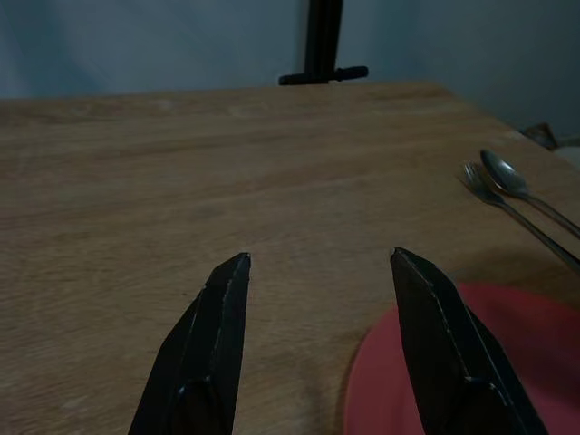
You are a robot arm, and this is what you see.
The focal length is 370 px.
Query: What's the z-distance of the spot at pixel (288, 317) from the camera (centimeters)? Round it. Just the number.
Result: 24
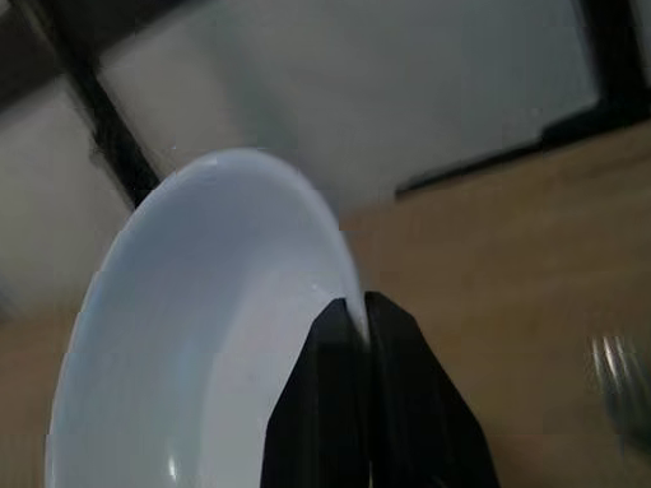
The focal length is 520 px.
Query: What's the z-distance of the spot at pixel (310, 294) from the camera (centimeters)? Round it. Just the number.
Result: 14
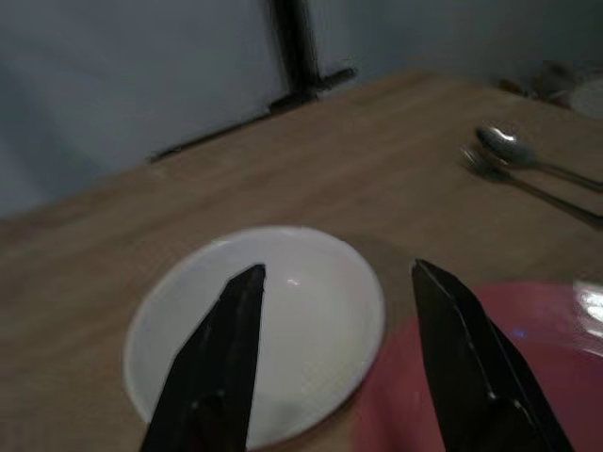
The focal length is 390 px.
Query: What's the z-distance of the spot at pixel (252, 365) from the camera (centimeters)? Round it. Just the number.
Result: 9
